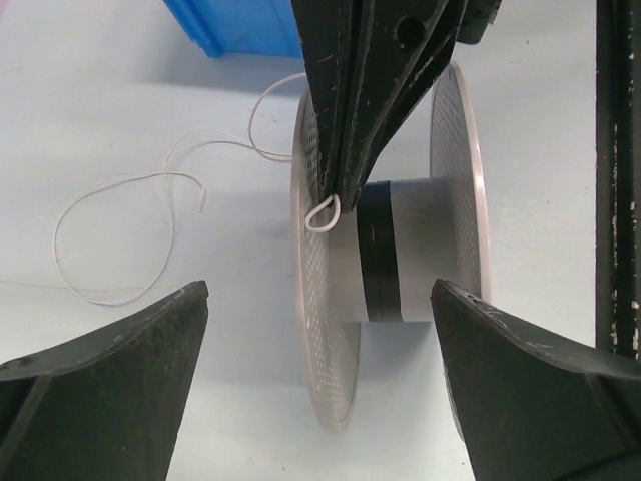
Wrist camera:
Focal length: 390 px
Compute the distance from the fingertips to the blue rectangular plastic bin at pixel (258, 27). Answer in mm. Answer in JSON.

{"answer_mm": 318}

